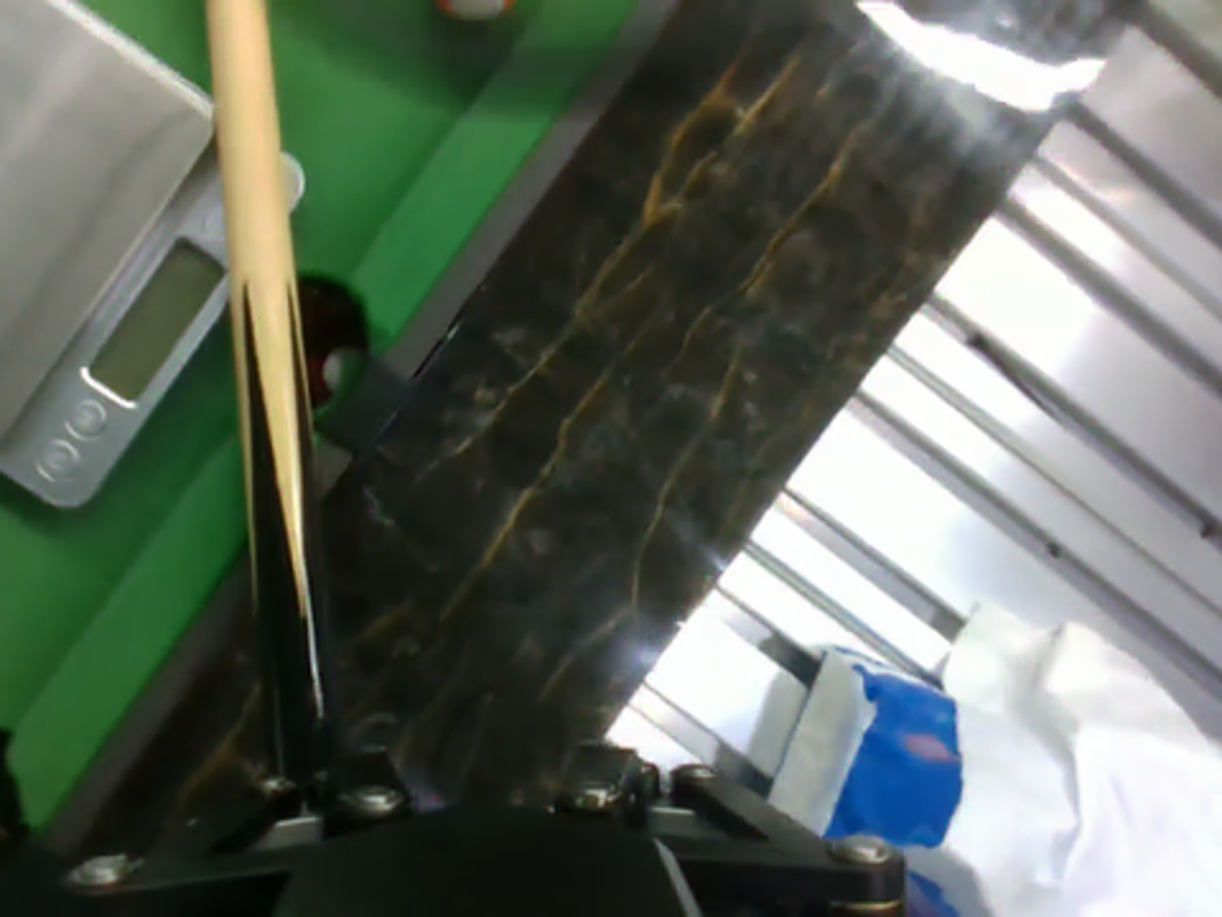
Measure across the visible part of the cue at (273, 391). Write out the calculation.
Real size ≈ 1.5 cm
Edges: (239, 394), (305, 389)
Size in the image = √((305 - 239)² + (394 - 389)²) = 66 px
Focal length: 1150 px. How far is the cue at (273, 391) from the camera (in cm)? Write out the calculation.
Depth = focal length × real size / size in the image = 1150 × 1.5 / 66 = 26.1 cm
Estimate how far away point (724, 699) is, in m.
0.37
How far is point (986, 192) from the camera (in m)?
0.38
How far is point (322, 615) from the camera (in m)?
0.27
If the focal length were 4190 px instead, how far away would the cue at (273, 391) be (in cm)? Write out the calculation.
Depth = focal length × real size / size in the image = 4190 × 1.5 / 66 = 95.2 cm
